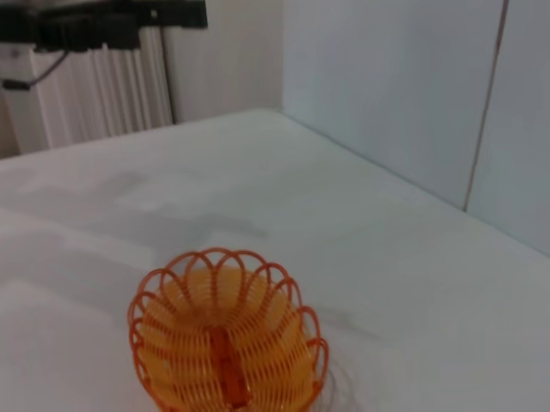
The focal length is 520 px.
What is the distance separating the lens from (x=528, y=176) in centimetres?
49.6

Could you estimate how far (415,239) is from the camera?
52.4 centimetres

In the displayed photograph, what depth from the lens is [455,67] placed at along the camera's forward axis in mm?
538

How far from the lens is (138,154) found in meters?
0.735

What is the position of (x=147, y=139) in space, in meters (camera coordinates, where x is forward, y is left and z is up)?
(0.786, 0.200, 0.102)

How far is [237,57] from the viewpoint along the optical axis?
1.147 m

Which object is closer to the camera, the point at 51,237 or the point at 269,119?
the point at 51,237

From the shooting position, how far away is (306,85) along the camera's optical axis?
78.6 centimetres

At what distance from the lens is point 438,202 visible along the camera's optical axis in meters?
0.594

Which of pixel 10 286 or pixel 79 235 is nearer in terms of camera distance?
pixel 10 286

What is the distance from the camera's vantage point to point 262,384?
1.137 ft

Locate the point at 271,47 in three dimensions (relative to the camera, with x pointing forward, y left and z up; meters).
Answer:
(1.008, 0.018, 0.309)

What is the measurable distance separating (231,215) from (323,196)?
0.113 meters

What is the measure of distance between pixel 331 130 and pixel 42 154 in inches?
16.19

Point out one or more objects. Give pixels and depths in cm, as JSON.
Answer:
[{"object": "white radiator", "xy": [94, 86], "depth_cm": 143.0}]

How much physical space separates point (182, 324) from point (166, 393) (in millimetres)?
73

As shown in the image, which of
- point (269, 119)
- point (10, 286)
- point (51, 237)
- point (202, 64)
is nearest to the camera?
point (10, 286)

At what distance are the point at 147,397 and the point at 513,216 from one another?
0.382 meters
